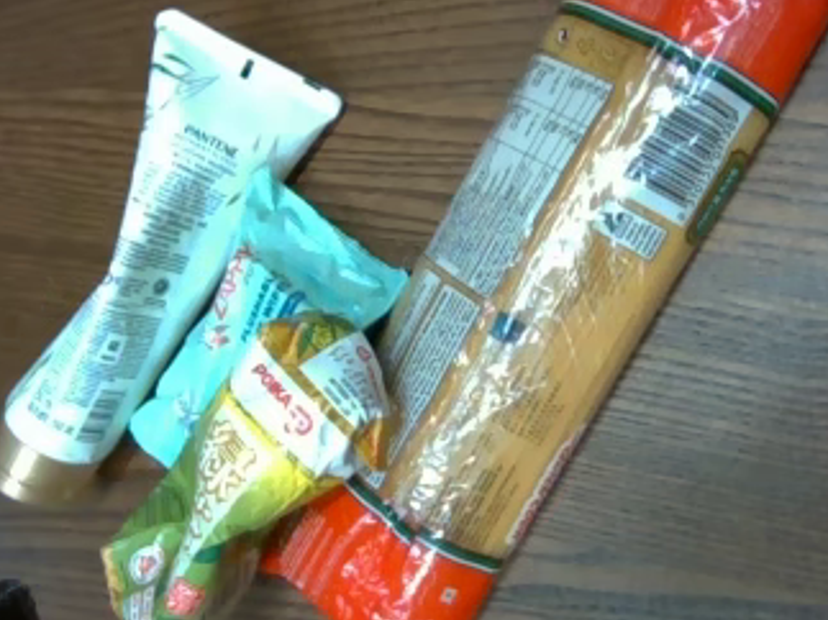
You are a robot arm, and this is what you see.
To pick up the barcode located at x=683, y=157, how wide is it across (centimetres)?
2.2 centimetres.
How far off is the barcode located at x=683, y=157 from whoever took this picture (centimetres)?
26.4 centimetres.
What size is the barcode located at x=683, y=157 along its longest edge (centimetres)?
4.1 centimetres.
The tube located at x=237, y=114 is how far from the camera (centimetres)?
32.5 centimetres.
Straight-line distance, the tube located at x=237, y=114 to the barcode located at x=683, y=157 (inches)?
6.7 inches.
